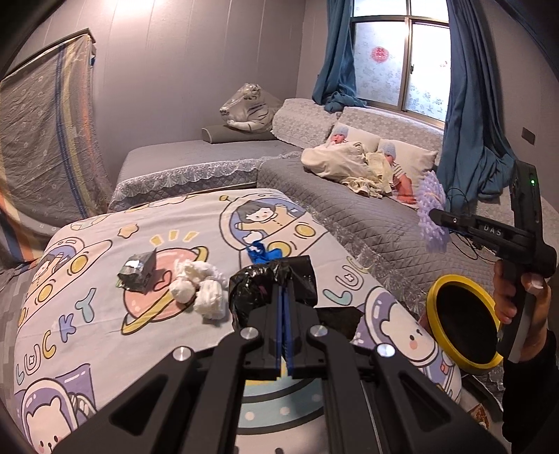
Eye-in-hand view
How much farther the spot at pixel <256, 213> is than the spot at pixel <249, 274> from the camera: 36.3 centimeters.
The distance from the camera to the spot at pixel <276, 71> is 192.4 centimeters.
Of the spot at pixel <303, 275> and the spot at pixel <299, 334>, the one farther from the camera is the spot at pixel <303, 275>.
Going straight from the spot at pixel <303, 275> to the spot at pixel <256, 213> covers 37.2 centimeters.
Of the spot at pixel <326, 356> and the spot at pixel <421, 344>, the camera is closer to the spot at pixel <326, 356>.
